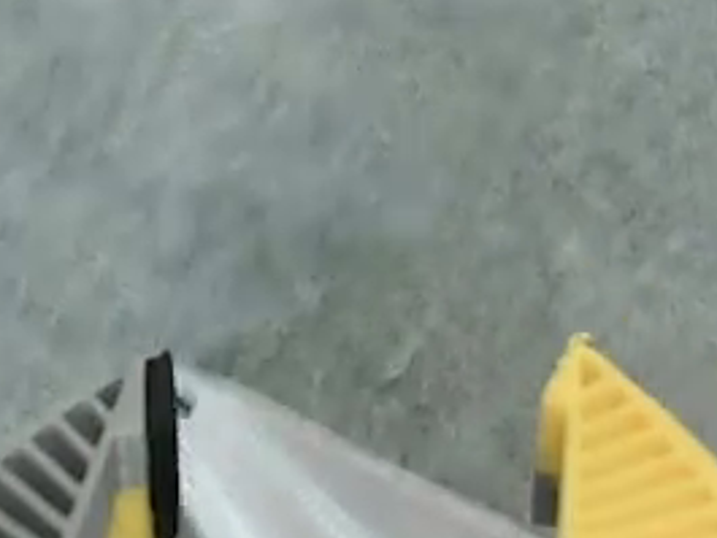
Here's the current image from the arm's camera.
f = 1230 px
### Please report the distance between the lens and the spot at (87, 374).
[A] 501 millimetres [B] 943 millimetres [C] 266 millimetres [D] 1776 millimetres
C

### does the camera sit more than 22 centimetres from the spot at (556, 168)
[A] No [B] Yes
B

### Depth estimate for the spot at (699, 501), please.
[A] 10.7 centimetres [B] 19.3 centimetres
A

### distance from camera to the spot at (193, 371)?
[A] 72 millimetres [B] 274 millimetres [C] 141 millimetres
B

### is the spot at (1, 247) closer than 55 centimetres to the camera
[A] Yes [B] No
A

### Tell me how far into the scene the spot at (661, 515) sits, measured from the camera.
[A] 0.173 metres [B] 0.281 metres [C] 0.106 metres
C

